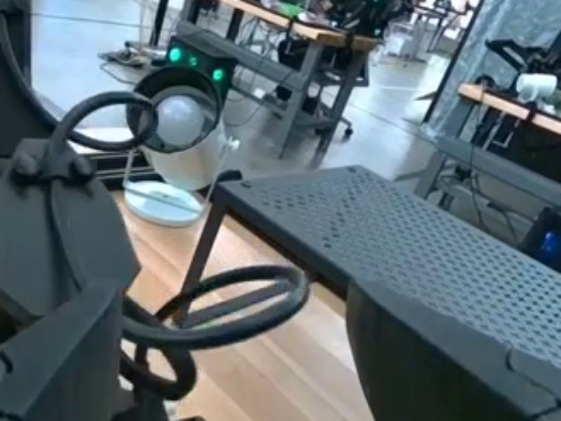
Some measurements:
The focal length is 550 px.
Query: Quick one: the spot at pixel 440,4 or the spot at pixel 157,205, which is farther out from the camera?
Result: The spot at pixel 440,4.
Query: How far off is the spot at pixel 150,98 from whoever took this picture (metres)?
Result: About 0.63 m.
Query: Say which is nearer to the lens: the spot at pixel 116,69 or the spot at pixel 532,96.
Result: The spot at pixel 532,96.
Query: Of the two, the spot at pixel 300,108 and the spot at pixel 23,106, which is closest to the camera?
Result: The spot at pixel 23,106.
